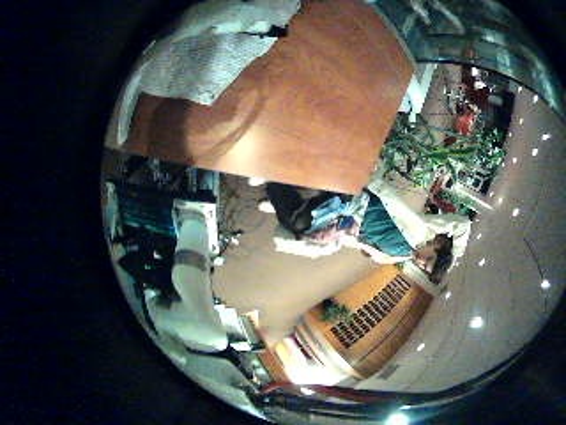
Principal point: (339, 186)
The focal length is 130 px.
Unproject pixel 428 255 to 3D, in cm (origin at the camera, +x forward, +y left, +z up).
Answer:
(62.6, -52.0, -39.9)

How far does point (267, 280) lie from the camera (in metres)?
1.584

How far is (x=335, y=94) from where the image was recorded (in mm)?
288

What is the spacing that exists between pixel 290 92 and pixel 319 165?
0.193 metres

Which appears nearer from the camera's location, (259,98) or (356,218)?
(259,98)

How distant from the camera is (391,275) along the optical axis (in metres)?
4.678

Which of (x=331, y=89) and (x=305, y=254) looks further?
(x=305, y=254)

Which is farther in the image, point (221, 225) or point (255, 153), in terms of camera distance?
point (221, 225)

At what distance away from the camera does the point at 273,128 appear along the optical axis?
0.246 meters

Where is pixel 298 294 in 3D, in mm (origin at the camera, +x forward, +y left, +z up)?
(2331, 910, -2358)

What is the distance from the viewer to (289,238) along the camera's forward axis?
1.960 ft

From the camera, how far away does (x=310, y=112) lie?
10.90 inches

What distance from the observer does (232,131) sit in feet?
0.655

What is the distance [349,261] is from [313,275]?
39.74 inches

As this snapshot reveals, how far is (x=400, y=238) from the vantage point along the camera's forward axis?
79.3cm

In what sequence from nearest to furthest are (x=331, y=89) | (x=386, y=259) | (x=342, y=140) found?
(x=331, y=89) < (x=342, y=140) < (x=386, y=259)

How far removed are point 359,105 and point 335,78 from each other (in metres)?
0.107

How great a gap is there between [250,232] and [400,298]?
18.646ft

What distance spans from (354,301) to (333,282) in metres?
1.598

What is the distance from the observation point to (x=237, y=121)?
0.197m

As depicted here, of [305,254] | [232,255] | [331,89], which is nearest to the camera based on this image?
[331,89]

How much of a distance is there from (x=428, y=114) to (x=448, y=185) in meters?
2.151

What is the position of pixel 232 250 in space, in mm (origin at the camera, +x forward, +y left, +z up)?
(1060, 1117, -662)
